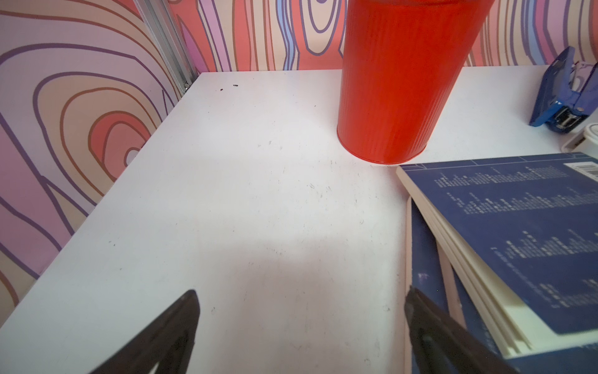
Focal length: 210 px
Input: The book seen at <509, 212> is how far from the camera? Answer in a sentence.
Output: From where the picture was taken, the book seen at <509, 212> is about 144 mm away.
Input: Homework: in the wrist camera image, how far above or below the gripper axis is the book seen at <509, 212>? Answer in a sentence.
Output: The up/down move of the end effector in its own frame that lines it up with the book seen at <509, 212> is 7 mm up.
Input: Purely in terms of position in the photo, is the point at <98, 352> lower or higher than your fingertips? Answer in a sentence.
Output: In the photo, the point at <98, 352> appears lower than the fingertips.
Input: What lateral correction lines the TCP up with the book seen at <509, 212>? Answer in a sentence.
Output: For the fingers to line up with the book seen at <509, 212>, the hand should shift 144 mm right.
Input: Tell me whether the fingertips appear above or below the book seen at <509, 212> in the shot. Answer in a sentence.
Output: The fingertips appear below the book seen at <509, 212> in the shot.
